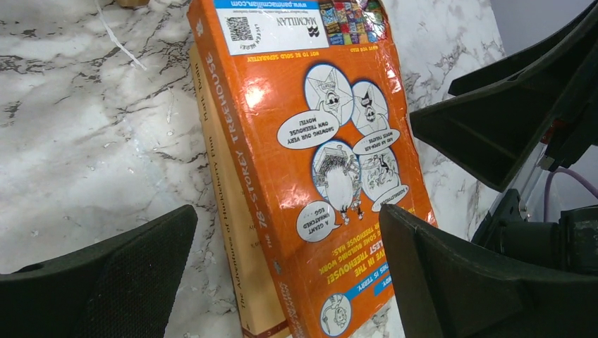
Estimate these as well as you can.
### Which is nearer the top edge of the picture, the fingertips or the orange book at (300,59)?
The orange book at (300,59).

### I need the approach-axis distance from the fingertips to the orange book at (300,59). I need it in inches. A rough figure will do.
About 3in.

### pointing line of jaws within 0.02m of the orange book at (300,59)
No.

